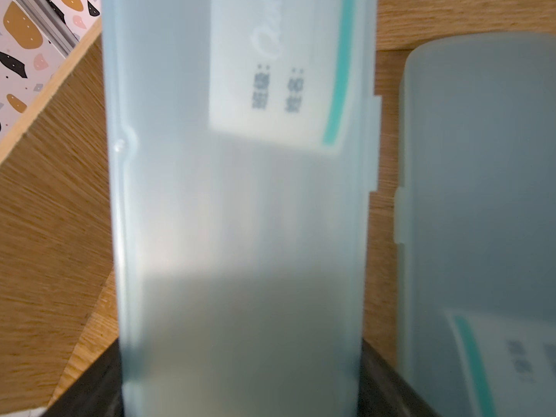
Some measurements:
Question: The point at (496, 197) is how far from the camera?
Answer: roughly 119mm

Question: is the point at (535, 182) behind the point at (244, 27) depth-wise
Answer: yes

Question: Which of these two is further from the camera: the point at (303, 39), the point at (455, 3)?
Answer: the point at (455, 3)

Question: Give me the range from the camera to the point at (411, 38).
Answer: roughly 178mm

